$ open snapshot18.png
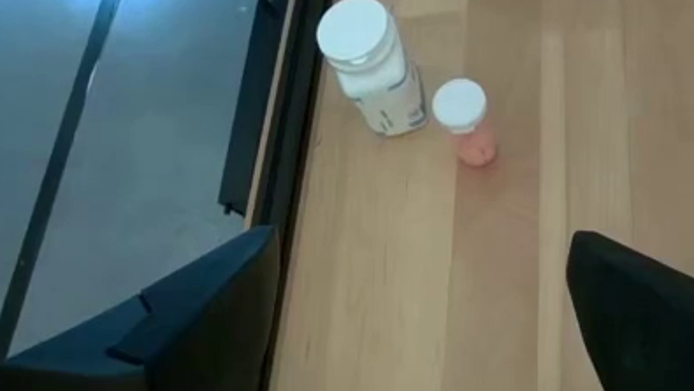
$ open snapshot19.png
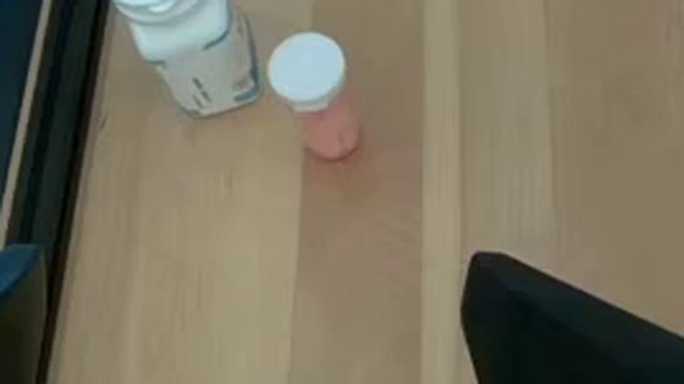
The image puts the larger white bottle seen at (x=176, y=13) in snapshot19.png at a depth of twenty-eight centimetres.
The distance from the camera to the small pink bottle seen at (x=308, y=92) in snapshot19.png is twenty-eight centimetres.
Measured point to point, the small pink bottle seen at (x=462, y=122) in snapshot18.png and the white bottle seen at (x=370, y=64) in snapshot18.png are six centimetres apart.
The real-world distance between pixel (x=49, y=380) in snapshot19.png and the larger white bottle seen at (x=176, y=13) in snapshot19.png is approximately sixteen centimetres.
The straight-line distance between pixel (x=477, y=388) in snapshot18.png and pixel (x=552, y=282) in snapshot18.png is seven centimetres.
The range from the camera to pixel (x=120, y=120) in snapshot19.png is thirty-six centimetres.
